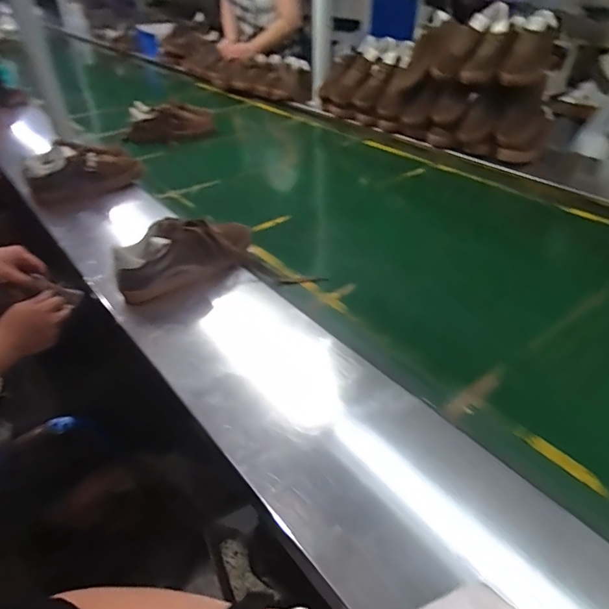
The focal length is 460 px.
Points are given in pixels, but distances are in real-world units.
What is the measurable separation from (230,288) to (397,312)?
309mm

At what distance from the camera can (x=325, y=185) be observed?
1766mm

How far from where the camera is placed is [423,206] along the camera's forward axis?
48.41 inches

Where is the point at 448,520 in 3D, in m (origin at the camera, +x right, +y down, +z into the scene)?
(0.145, 0.218, 0.461)

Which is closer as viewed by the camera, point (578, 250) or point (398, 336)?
point (398, 336)

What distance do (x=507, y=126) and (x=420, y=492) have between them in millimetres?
1021

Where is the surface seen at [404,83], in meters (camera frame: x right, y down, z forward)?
(0.286, -0.634, 1.308)

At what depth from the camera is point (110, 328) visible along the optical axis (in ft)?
2.965

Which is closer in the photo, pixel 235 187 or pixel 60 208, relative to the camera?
pixel 60 208

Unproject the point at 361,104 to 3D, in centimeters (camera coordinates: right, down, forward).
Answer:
(18.5, -64.3, 146.8)

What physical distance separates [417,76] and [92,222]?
95.8cm

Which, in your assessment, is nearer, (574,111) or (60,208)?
(60,208)

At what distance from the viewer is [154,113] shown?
146.1cm

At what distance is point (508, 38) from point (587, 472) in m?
1.067

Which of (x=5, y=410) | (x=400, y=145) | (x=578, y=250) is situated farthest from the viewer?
(x=400, y=145)

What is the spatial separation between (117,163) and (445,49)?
92.5cm

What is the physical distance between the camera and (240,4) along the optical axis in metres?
1.830

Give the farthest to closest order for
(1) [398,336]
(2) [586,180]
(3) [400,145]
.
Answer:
(2) [586,180] → (3) [400,145] → (1) [398,336]

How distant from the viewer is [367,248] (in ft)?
4.189

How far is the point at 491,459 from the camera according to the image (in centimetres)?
51.6

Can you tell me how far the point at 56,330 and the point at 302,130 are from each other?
1157mm

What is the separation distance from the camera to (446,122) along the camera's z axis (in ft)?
4.194

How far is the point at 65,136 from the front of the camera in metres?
1.254
